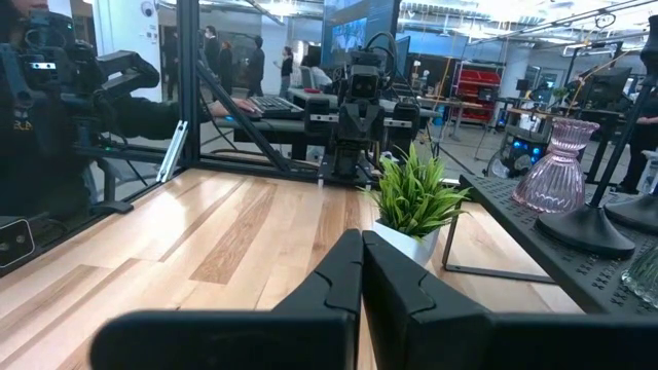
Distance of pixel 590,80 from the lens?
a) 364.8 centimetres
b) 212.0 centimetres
a
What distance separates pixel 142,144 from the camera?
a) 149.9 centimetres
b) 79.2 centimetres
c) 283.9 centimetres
b
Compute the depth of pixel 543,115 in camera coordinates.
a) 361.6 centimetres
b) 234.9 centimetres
a
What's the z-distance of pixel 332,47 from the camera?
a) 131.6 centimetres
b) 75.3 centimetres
a
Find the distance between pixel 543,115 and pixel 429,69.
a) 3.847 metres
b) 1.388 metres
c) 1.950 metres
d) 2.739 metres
b
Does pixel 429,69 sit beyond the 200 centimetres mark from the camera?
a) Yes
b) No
a
